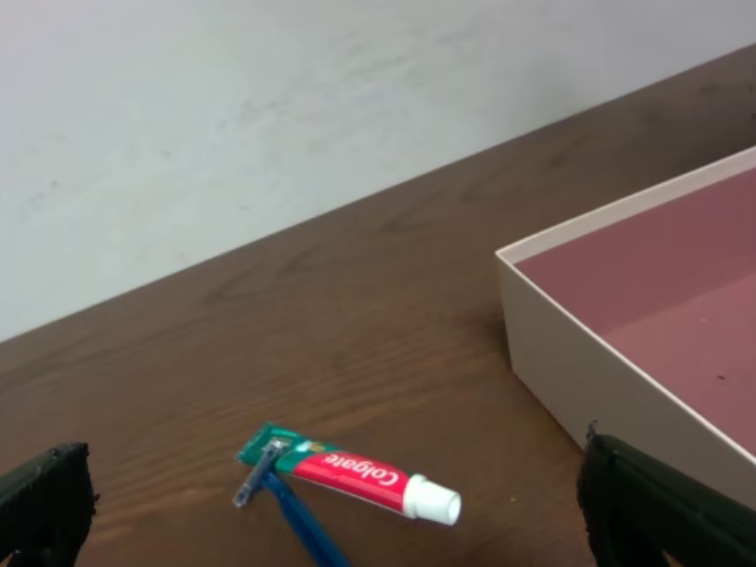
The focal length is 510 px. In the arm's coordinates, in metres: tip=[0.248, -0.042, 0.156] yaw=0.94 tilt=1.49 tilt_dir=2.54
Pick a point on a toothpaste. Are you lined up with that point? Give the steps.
Toothpaste: pixel (312, 462)
Going straight down, the gripper lands: below the image
Error right in the image ≈ -0.050 m
Error up in the image ≈ 0.134 m
Image right, in the arm's axes = (cos(yaw), sin(yaw)) = (cos(0.94), sin(0.94)) = (0.590, 0.808)
Image up, in the arm's axes = (-sin(yaw), cos(yaw)) = (-0.808, 0.590)
Move = error right × image right + error up × image up = -0.050 × (0.590, 0.808) + 0.134 × (-0.808, 0.590) = (-0.138, 0.039) m
New position = tip + move = (0.248, -0.042) + (-0.138, 0.039) = (0.110, -0.003) m
Length of the move = √((-0.138)² + 0.039²) = 0.143 m
Lined up (within 0.02 m)? 0.143 ≥ 0.02, so no
